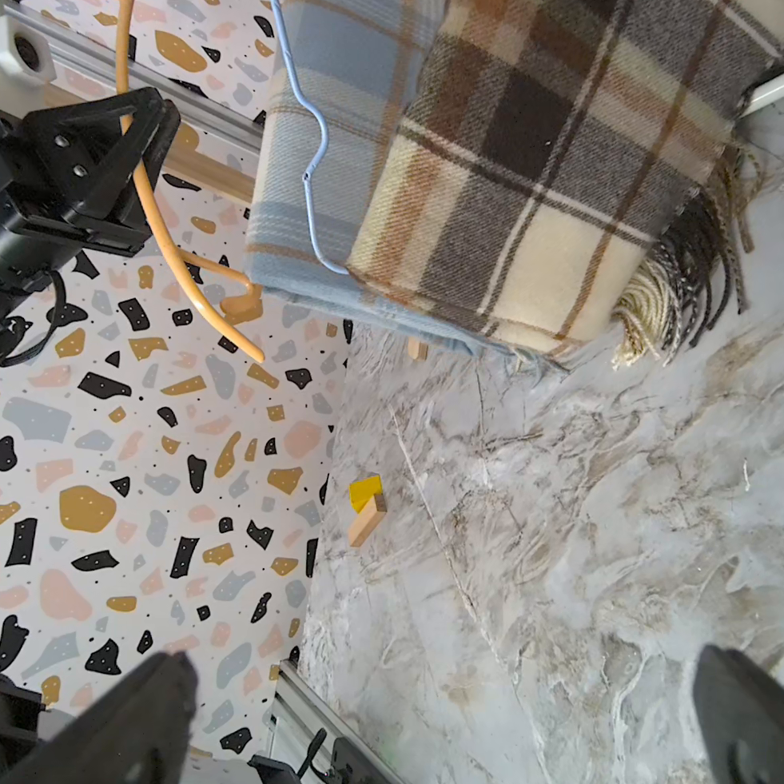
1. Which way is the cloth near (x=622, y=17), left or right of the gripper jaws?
right
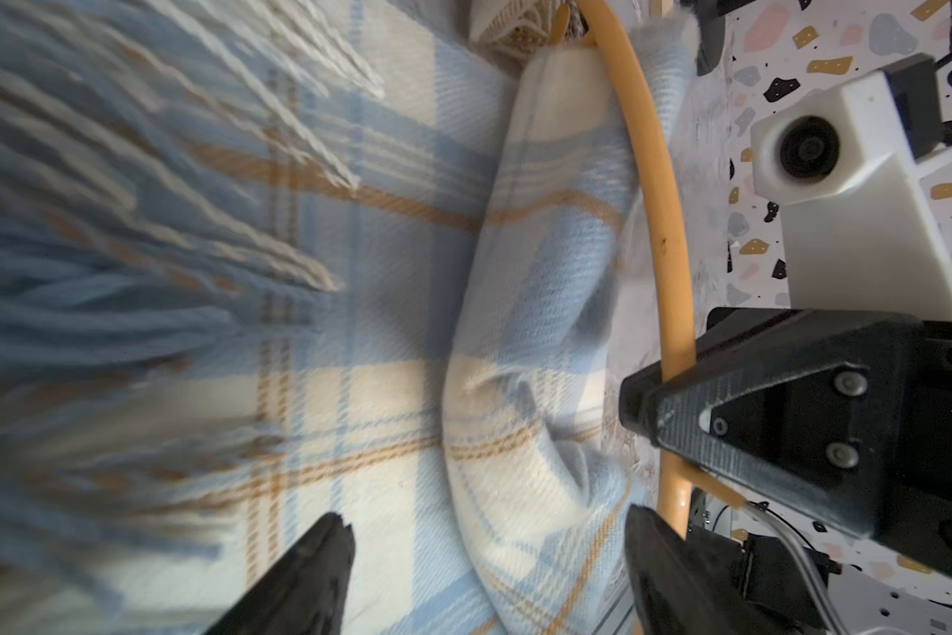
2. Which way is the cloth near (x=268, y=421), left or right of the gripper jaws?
left
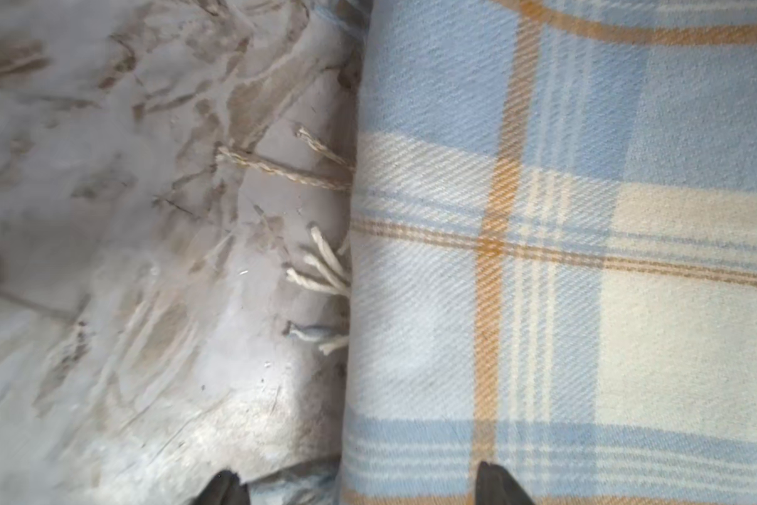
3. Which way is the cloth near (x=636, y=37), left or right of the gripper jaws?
right
